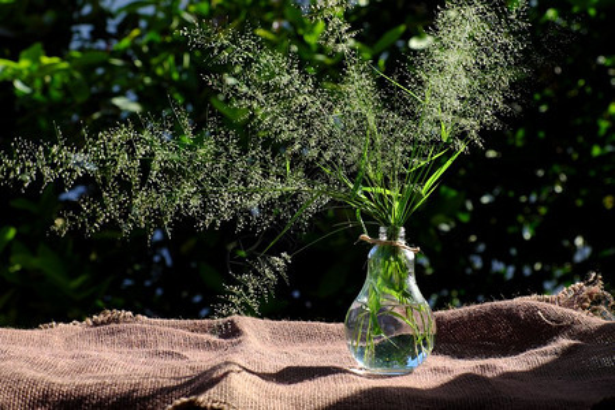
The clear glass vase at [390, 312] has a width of 8.1 cm.
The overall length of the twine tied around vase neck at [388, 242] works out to 6.1 cm.
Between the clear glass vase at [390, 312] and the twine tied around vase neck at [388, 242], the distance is 6.7 cm.
